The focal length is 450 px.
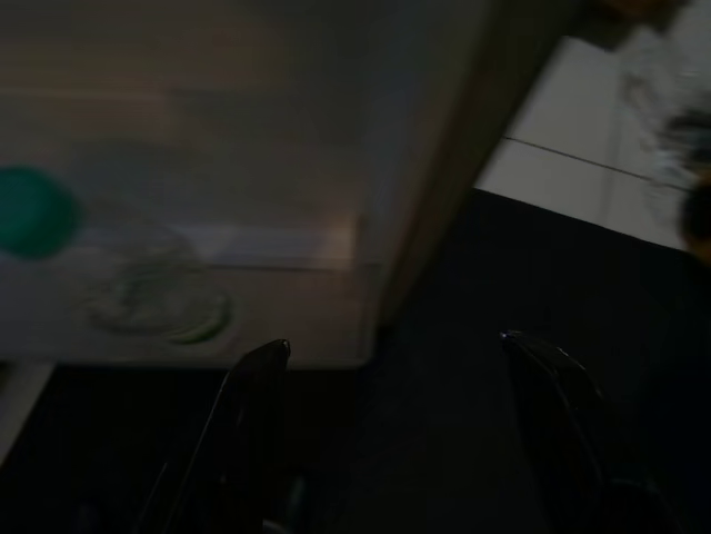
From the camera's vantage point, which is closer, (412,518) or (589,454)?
(589,454)

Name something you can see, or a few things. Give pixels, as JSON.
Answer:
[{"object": "green cap", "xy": [33, 213]}]

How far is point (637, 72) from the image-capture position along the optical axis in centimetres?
55.7

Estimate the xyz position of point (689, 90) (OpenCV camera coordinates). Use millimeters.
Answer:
(402, -205, 531)

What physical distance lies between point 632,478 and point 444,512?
0.401 meters

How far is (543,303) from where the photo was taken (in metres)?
0.476

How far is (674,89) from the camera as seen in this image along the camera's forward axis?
538 mm

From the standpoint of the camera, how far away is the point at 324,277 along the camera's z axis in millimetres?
323

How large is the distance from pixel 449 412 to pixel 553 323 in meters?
0.148

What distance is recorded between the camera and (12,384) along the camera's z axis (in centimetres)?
41.8

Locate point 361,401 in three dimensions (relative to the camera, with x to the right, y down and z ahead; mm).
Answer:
(7, 135, 434)

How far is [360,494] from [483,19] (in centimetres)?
40.9

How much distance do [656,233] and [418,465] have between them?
0.373 m

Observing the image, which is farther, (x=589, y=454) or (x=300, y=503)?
(x=300, y=503)

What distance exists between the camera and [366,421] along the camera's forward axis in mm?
429

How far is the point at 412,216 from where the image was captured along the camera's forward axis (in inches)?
7.83

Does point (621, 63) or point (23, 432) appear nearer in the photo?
point (23, 432)

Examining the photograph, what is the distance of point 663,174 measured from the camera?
1.719ft
